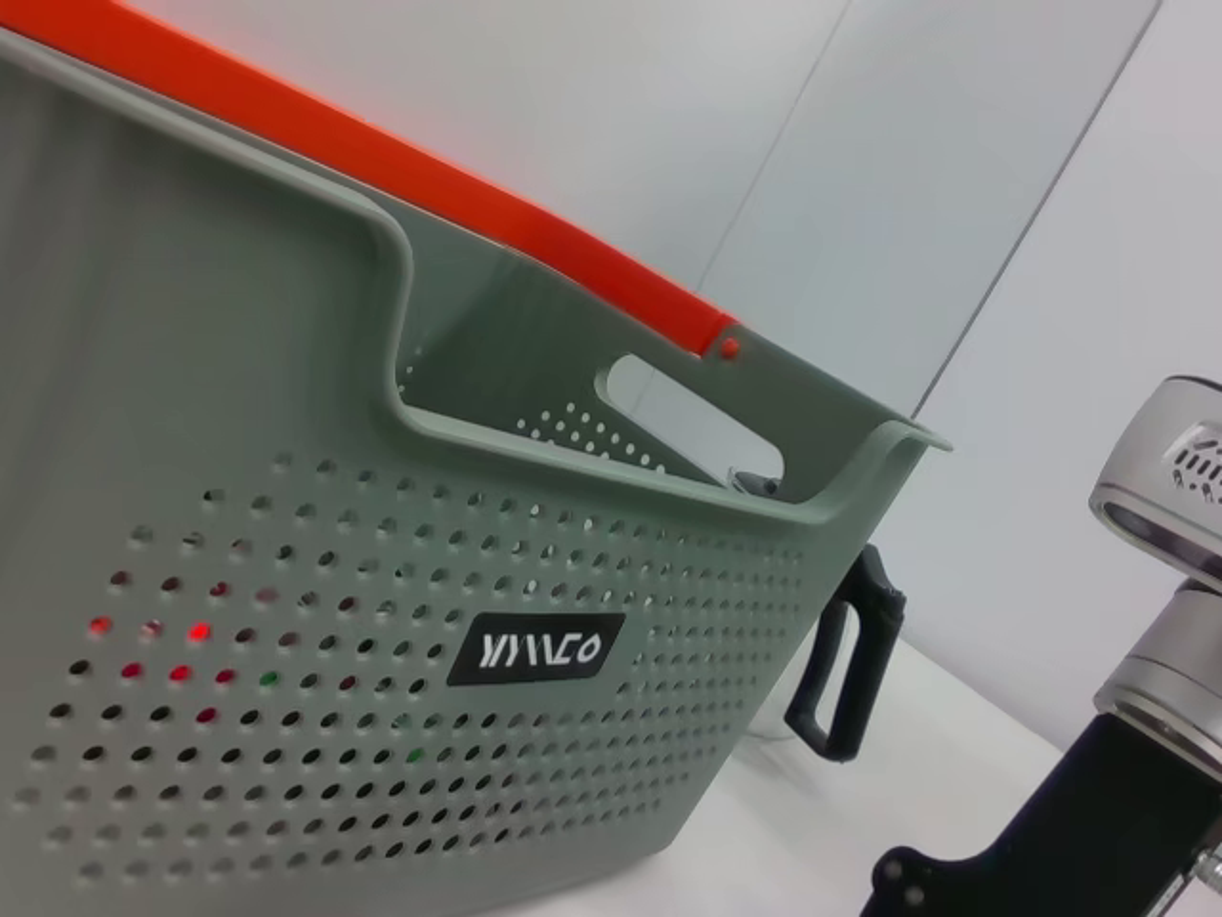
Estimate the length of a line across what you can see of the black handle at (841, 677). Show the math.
Actual span ≈ 9.9 cm
Edges: (815, 750), (883, 566)
Span in pixels = √((883 - 815)² + (750 - 566)²) = 196 px
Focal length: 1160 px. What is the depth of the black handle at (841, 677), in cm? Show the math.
Depth = focal length · actual span / span in pixels = 1160 · 9.9 / 196 = 58.6 cm
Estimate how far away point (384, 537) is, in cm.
25.6
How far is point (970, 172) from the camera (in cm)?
84.3
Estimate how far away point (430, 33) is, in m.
0.495
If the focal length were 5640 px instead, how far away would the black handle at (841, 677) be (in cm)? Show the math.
Depth = focal length · actual span / span in pixels = 5640 · 9.9 / 196 = 284.9 cm
